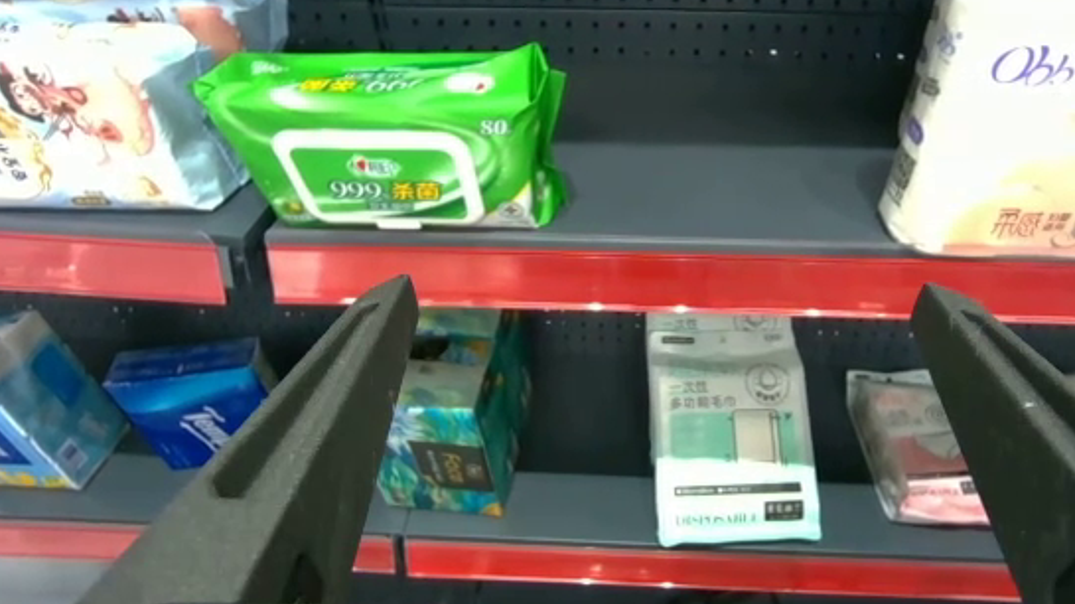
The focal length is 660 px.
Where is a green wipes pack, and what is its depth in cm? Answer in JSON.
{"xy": [391, 141], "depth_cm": 36.6}
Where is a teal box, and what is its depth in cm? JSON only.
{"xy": [448, 466], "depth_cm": 63.5}
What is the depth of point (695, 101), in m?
0.59
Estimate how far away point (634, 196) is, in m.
0.46
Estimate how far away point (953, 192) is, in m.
0.39
